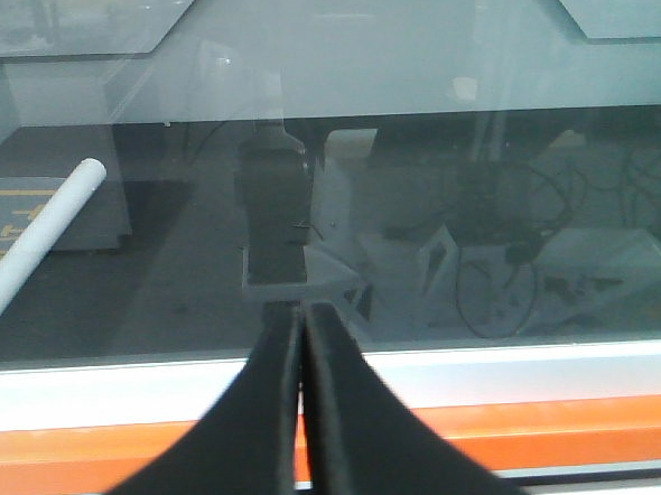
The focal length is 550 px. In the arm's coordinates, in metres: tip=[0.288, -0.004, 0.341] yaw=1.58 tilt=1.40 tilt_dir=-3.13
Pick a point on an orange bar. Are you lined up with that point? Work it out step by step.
Orange bar: at (576, 432)
Where the gripper would land if lowered straight down: (300, 464)
Gap right in the picture ≈ 0.151 m
Gap up in the picture ≈ 0.102 m
Picture right, in the arm's axes = (cos(yaw), sin(yaw)) = (cos(1.58), sin(1.58)) = (-0.009, 1.000)
Picture up, in the arm's axes = (-sin(yaw), cos(yaw)) = (-1.000, -0.009)
Move = gap right · picture right + gap up · picture up = 0.151 · (-0.009, 1.000) + 0.102 · (-1.000, -0.009) = (-0.103, 0.150) m
New position = tip + move = (0.288, -0.004) + (-0.103, 0.150) = (0.185, 0.146) m
Length of the move = √((-0.103)² + 0.150²) = 0.182 m
Lined up (within 0.02 m)? 0.182 ≥ 0.02, so no
